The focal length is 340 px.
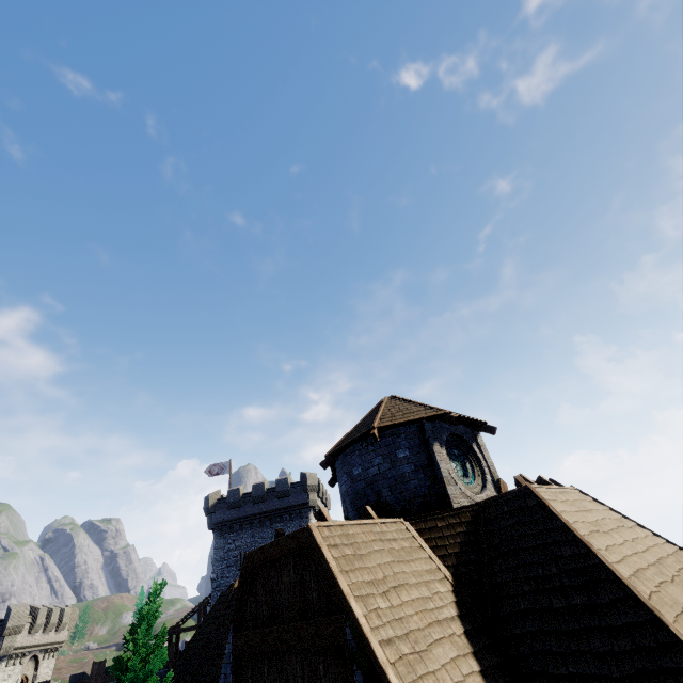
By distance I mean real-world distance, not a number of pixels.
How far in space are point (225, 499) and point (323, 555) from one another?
108 ft

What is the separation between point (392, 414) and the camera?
1197 cm

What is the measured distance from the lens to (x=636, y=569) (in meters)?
6.39

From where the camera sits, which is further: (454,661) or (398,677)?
(454,661)

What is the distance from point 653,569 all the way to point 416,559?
15.3 feet

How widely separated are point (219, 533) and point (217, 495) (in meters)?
3.47

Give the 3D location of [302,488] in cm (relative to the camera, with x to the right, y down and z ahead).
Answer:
(-398, 1499, 3488)

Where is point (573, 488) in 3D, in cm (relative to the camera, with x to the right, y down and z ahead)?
(674, 426, 991)

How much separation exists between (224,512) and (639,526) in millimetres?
34127

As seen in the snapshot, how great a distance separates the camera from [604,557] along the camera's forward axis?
6.18 metres

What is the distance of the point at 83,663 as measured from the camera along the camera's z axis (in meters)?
74.3

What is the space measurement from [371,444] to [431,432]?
6.43ft

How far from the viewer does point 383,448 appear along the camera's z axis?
36.0ft

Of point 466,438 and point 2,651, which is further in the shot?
point 2,651

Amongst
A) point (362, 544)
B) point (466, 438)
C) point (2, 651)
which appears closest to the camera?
point (362, 544)

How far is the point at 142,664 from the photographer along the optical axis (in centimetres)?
1412

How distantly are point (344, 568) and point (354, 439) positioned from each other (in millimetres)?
4895

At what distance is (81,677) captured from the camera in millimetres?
32406

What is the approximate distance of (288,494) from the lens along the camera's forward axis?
113 ft

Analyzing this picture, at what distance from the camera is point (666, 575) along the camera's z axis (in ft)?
22.2

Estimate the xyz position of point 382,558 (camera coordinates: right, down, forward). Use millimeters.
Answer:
(891, 4707, 7402)

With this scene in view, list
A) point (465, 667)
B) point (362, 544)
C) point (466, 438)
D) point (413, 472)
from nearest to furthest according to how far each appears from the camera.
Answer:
point (465, 667) < point (362, 544) < point (413, 472) < point (466, 438)
